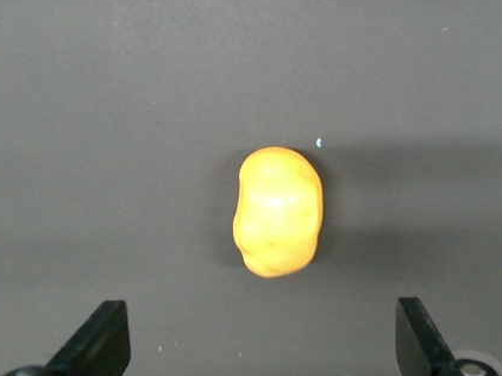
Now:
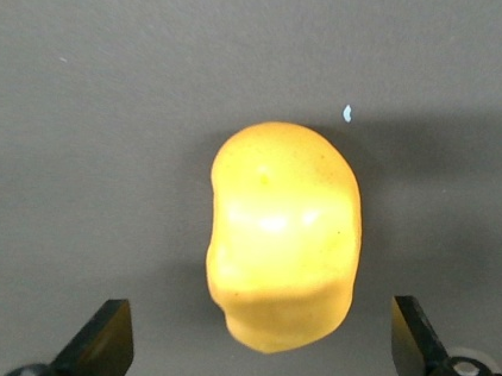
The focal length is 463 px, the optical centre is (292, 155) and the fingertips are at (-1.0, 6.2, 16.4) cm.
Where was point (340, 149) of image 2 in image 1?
[313, 165]
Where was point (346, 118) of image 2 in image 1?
[318, 145]
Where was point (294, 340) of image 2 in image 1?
[283, 270]
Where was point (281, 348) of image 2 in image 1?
[275, 274]
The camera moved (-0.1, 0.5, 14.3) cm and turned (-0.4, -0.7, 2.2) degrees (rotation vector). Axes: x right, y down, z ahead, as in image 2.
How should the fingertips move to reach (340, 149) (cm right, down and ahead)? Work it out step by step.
Match in image 1: (313, 165)
Lens distortion: small
With the camera's turn undone = (313, 165) rotated by (0.4, 0.7, -2.2) degrees = (319, 161)
Parallax in x = 319 - 340 = -21 px
Pixels from centre = 319 - 292 = 27 px
Depth = (focal length * move right - pixels from centre * move ahead) / parallax = (463 * (-0.1) - 27 * 14.3) / (-21) = (-46.3 - 386.1) / (-21) = -432.4 / (-21) = 20.6 cm
Right of the camera = (x - centre x) * depth / focal length = (340 - 292) * 20.6 / 463 = 2.1 cm
Down from the camera = (y - centre y) * depth / focal length = (149 - 155) * 20.6 / 463 = -0.3 cm
From the fingertips = (right, down, depth) - fingertips = (2.1, -0.3, 20.6) - (-1.0, 6.2, 16.4) = (3.1, -6.5, 4.2) cm
If I closed now, would that point be between the fingertips? no
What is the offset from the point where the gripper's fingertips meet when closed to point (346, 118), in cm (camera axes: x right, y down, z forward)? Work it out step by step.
Match in image 1: (318, 145)
Lens distortion: small
With the camera's turn undone = (318, 145) rotated by (0.4, 0.7, -2.2) degrees = (323, 141)
Parallax in x = 323 - 346 = -23 px
Pixels from centre = 323 - 292 = 31 px
Depth = (focal length * move right - pixels from centre * move ahead) / parallax = (463 * (-0.1) - 31 * 14.3) / (-23) = (-46.3 - 443.3) / (-23) = -489.6 / (-23) = 21.3 cm
Right of the camera = (x - centre x) * depth / focal length = (346 - 292) * 21.3 / 463 = 2.5 cm
Down from the camera = (y - centre y) * depth / focal length = (118 - 155) * 21.3 / 463 = -1.7 cm
From the fingertips = (right, down, depth) - fingertips = (2.5, -1.7, 21.3) - (-1.0, 6.2, 16.4) = (3.5, -7.9, 4.9) cm
If I closed now, would that point be between the fingertips? no
